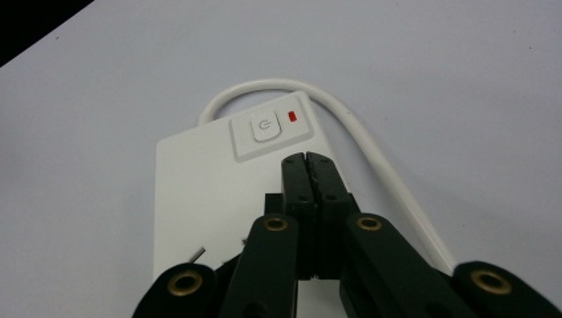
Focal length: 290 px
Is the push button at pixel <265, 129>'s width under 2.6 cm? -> yes
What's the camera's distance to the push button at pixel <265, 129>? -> approximately 13.6 cm
